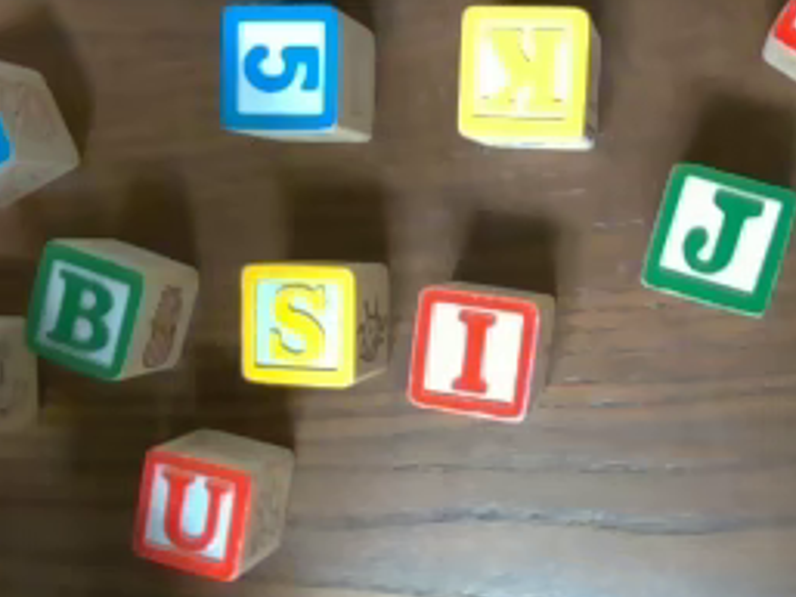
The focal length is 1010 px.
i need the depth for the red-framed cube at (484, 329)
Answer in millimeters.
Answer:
The camera is 245 mm from the red-framed cube at (484, 329).
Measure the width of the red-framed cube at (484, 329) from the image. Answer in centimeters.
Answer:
Probably around 3.3 cm.
